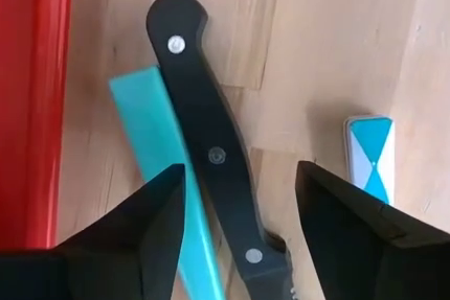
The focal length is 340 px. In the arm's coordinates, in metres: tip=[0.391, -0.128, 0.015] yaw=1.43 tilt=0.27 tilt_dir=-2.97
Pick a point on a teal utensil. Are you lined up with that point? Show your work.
Teal utensil: pixel (164, 153)
Going straight down, the gripper lands at: (239, 168)
Gap right in the image ≈ -0.026 m
Gap up in the image ≈ 0.005 m
Image right, in the arm's axes = (cos(yaw), sin(yaw)) = (cos(1.43), sin(1.43)) = (0.140, 0.990)
Image up, in the arm's axes = (-sin(yaw), cos(yaw)) = (-0.990, 0.140)
Move = gap right × image right + gap up × image up = -0.026 × (0.140, 0.990) + 0.005 × (-0.990, 0.140) = (-0.009, -0.025) m
Goal = tip + move = (0.391, -0.128) + (-0.009, -0.025) = (0.382, -0.153) m
Distance to move = √((-0.009)² + (-0.025)²) = 0.027 m
Lined up (within 0.02 m)? 0.027 ≥ 0.02, so no
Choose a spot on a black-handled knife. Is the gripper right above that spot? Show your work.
Black-handled knife: pixel (210, 153)
Going straight down, the gripper lands at: (239, 168)
Gap right in the image ≈ -0.010 m
Gap up in the image ≈ 0.006 m
Image right, in the arm's axes = (cos(yaw), sin(yaw)) = (cos(1.43), sin(1.43)) = (0.140, 0.990)
Image up, in the arm's axes = (-sin(yaw), cos(yaw)) = (-0.990, 0.140)
Move = gap right × image right + gap up × image up = -0.010 × (0.140, 0.990) + 0.006 × (-0.990, 0.140) = (-0.007, -0.009) m
Goal = tip + move = (0.391, -0.128) + (-0.007, -0.009) = (0.384, -0.137) m
Distance to move = √((-0.007)² + (-0.009)²) = 0.011 m
Lined up (within 0.02 m)? 0.011 < 0.02, so yes
